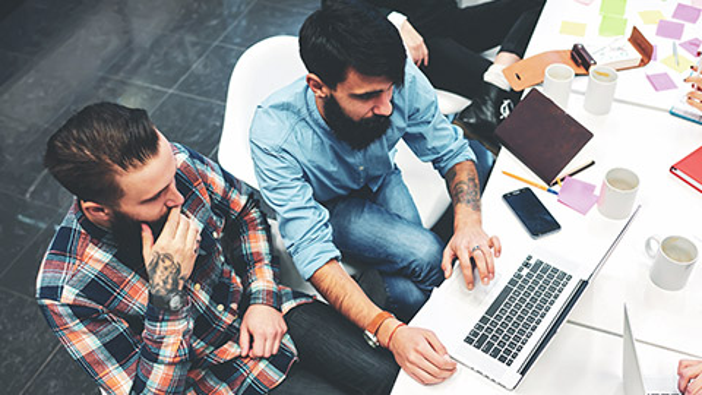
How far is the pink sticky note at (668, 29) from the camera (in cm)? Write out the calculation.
Opposite edges: (656, 27), (683, 32)
True size across the line of sight ~ 8.8 cm
Size in pixels = sqrt((683 - 656)**2 + (32 - 27)**2) = 27 px
Focal length ~ 630 px
Depth = focal length * true size / size in pixels = 630 * 8.8 / 27 = 205.3 cm
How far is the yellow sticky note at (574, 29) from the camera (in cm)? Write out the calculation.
Opposite edges: (560, 27), (586, 30)
True size across the line of sight ~ 8.8 cm
Size in pixels = sqrt((586 - 560)**2 + (30 - 27)**2) = 26 px
Depth = focal length * true size / size in pixels = 630 * 8.8 / 26 = 213.2 cm
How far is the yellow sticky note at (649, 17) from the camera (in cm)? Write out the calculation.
Opposite edges: (639, 16), (663, 16)
True size across the line of sight ~ 8.2 cm
Size in pixels = 663 - 639 = 24 px
Depth = focal length * true size / size in pixels = 630 * 8.2 / 24 = 215.2 cm
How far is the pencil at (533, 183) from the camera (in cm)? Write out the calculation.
Opposite edges: (501, 172), (558, 193)
True size across the line of sight ~ 16.2 cm
Size in pixels = sqrt((558 - 501)**2 + (193 - 172)**2) = 61 px
Depth = focal length * true size / size in pixels = 630 * 16.2 / 61 = 167.3 cm
